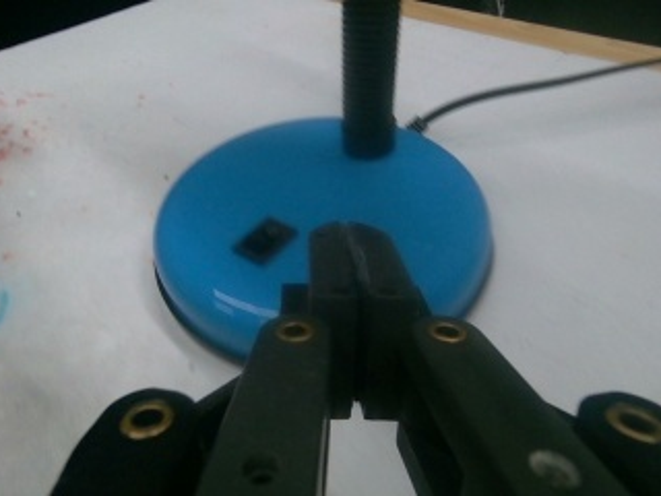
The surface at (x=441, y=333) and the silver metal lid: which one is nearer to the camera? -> Not found
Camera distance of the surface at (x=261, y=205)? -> 7 inches
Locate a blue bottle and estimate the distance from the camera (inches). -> No blue bottle in this image
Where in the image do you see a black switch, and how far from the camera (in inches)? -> (x=265, y=240), 6 inches
